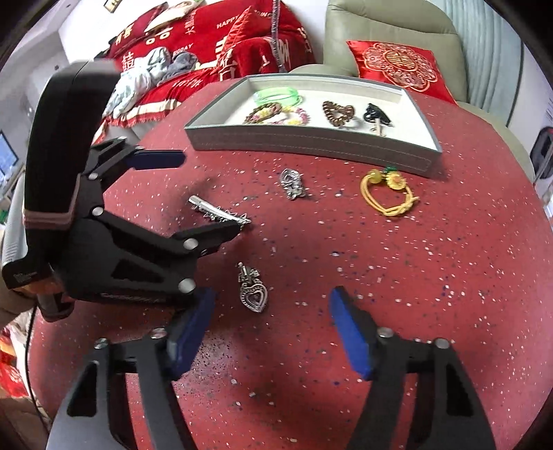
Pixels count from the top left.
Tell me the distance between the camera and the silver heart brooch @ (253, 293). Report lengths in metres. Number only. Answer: 0.139
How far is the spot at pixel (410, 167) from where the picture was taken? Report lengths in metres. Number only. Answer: 0.175
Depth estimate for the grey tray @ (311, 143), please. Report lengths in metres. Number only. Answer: 0.198
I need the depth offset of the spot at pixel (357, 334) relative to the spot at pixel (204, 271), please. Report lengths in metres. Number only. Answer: -0.080
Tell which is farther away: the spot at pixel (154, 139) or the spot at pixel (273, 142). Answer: spot at pixel (154, 139)
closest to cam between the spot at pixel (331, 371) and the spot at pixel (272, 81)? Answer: spot at pixel (331, 371)
